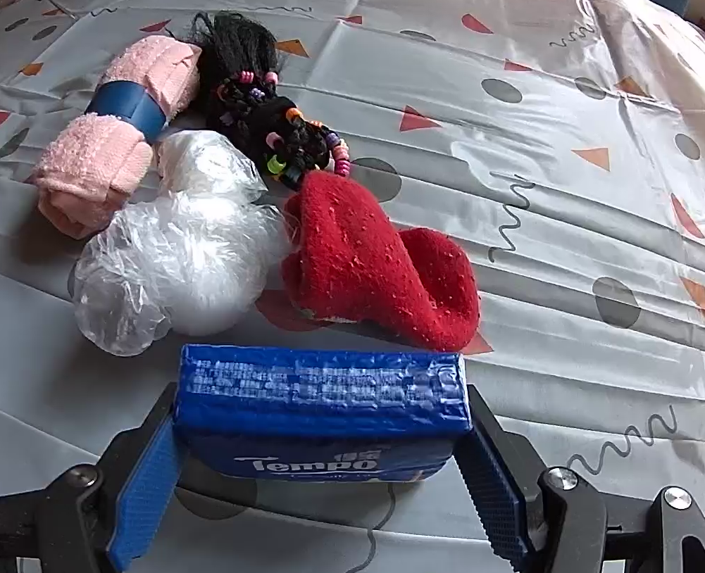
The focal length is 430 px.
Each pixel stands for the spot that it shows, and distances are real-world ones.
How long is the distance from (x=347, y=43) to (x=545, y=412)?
27.2 cm

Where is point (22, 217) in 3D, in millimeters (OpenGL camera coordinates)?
(-167, 35, -172)

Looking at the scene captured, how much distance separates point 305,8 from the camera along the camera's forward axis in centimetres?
33.6

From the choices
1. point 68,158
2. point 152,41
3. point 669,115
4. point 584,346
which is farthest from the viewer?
point 669,115

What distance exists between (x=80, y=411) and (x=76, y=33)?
338 millimetres

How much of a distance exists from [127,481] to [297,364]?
4.9 centimetres

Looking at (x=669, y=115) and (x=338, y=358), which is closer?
(x=338, y=358)

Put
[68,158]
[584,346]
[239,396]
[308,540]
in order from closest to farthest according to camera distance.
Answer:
[239,396] < [308,540] < [68,158] < [584,346]

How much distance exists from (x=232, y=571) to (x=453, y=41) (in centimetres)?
37.5

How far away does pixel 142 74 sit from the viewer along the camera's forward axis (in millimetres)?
186

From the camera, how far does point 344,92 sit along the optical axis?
9.72 inches

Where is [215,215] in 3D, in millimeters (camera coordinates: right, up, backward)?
(-47, 24, -143)

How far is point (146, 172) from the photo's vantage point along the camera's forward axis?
0.637 ft

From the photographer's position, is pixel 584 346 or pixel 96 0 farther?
pixel 96 0

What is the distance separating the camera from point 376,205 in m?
0.15

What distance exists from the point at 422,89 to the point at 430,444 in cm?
23.1

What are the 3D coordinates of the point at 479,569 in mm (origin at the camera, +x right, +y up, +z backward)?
(46, -99, -124)

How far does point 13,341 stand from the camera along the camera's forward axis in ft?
0.46

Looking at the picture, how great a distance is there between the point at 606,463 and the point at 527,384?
5.1 cm

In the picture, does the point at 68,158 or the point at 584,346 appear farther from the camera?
the point at 584,346

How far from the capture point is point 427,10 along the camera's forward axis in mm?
350

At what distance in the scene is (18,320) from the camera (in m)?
0.15

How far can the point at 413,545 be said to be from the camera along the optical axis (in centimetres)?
12.7
